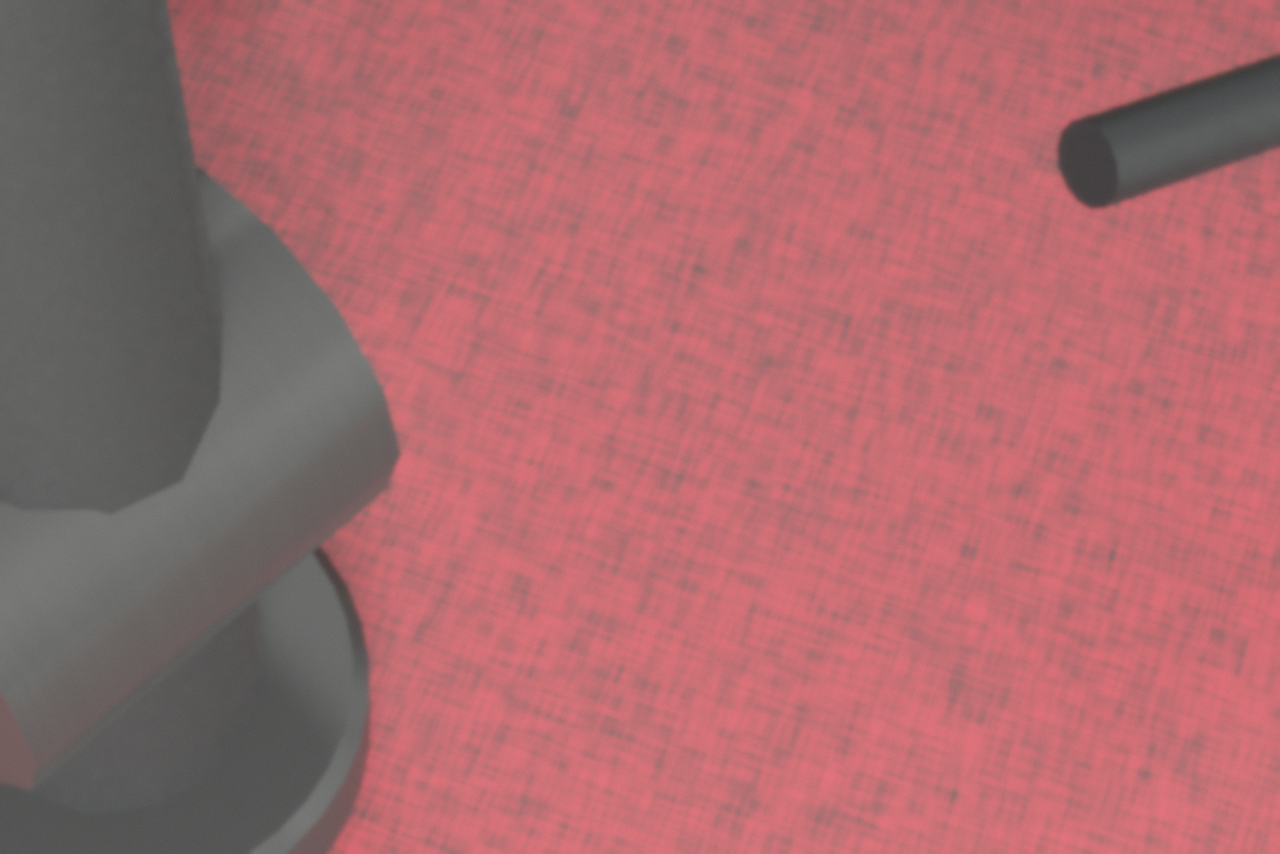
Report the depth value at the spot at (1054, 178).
33.6 inches
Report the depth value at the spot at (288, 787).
27.6 inches
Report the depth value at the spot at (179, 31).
33.8 inches
